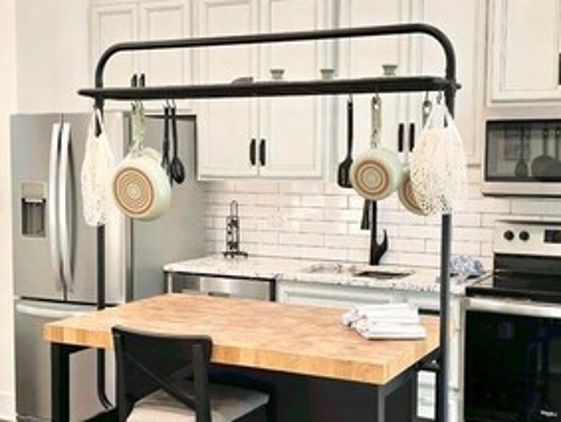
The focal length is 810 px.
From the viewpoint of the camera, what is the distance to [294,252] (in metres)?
4.89

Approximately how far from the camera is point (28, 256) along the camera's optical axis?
4.60m

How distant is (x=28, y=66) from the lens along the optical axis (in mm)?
4714

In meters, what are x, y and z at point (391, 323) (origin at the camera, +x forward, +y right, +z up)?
(2.77, 0.38, -0.39)

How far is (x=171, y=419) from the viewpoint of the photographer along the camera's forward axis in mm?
2701

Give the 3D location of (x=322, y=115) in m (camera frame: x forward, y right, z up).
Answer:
(4.33, 0.22, 0.50)

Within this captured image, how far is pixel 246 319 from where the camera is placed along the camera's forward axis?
308cm

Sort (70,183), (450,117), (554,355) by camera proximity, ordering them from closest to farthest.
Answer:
(450,117) → (554,355) → (70,183)

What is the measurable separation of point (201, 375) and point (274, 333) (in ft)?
1.17

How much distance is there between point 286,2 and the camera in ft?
14.5

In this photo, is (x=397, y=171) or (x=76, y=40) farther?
(x=76, y=40)

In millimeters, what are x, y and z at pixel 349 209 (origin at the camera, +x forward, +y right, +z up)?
(4716, 403, 10)

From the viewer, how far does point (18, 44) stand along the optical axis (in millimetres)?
4646

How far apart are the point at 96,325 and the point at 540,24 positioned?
2.43 m

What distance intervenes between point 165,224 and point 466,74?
6.00 feet

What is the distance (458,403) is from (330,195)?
147 cm

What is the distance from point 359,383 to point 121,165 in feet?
3.98

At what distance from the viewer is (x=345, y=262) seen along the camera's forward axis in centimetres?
465

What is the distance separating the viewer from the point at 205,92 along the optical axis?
121 inches

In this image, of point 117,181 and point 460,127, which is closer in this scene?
point 117,181

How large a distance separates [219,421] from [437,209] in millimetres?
1015

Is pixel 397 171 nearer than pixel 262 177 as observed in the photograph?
Yes

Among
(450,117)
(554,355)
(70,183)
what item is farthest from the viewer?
(70,183)
